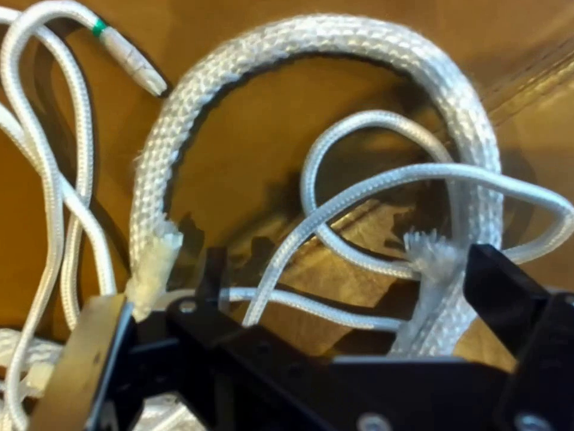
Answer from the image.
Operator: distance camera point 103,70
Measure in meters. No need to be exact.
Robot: 0.18 m.
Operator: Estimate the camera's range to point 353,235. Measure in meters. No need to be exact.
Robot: 0.19 m.
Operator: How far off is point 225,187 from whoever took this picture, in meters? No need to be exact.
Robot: 0.19 m.
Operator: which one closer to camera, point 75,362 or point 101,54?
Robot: Point 75,362.
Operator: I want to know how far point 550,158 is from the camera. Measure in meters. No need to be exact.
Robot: 0.18 m.
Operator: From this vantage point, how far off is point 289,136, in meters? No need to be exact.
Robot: 0.19 m.
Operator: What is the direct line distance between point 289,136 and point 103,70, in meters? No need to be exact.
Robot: 0.08 m.
